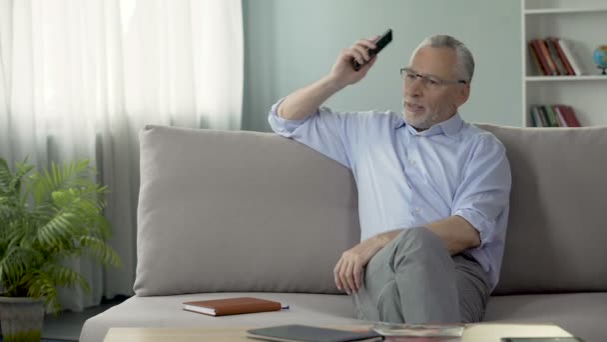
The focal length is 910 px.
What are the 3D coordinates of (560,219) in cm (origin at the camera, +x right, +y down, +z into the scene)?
(70, 13, 248)

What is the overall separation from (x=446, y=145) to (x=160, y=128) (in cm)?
82

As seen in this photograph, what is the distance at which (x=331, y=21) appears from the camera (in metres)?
5.18

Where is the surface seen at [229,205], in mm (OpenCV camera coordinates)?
(-204, 94, 2490)

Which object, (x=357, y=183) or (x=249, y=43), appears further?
(x=249, y=43)

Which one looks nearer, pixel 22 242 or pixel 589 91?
pixel 22 242

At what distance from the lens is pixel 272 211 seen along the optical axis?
8.19 feet

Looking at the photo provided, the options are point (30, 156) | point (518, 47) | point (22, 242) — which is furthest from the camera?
point (518, 47)

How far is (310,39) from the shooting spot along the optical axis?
5195mm

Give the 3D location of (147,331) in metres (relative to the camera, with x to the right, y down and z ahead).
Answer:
(-0.28, 0.29, 1.62)

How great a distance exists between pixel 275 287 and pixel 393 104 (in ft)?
9.34

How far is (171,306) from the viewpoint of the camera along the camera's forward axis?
2.25 m

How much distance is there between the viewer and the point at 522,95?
493 centimetres

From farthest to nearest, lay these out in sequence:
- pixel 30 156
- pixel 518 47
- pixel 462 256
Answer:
pixel 518 47
pixel 30 156
pixel 462 256

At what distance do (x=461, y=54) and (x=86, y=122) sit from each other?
2367 millimetres

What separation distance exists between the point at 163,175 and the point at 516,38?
3.08 metres

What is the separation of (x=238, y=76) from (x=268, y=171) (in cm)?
261

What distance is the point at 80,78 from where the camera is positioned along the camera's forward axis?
4.44 m

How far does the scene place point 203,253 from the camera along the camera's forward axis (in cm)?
244

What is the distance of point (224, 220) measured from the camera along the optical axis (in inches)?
97.4

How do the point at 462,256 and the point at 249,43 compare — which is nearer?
the point at 462,256

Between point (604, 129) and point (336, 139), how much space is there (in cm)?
76

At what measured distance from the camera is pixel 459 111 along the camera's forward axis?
509 centimetres
